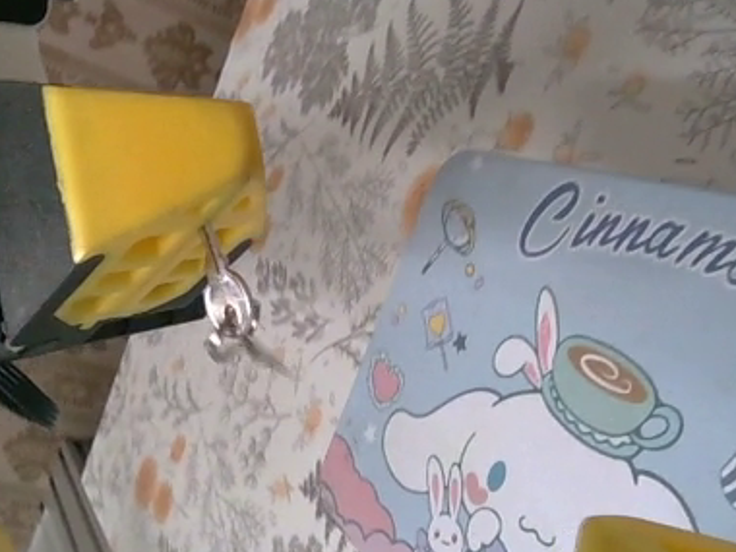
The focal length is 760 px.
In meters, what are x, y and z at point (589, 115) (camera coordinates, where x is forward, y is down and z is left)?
(0.312, -0.064, -0.088)

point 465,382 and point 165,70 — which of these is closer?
point 465,382

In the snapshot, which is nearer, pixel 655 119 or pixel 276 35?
pixel 655 119

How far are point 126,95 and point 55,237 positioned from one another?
31 mm

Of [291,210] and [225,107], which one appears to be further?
[291,210]

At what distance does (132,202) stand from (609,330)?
11.3 cm

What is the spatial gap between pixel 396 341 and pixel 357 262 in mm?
169

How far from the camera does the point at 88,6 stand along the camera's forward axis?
0.676 meters

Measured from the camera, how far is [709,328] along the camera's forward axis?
16.5 cm

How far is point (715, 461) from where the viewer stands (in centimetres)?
15.7

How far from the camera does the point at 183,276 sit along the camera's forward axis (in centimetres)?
17.1

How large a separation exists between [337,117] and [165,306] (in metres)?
0.310

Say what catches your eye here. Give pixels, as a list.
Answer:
- small silver key [229,310]

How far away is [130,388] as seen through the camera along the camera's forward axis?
633 mm

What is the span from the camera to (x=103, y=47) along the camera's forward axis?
0.691 m

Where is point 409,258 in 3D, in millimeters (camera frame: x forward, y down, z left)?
(253, -6, -13)

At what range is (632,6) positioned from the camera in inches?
12.15

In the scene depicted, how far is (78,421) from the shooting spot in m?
0.752
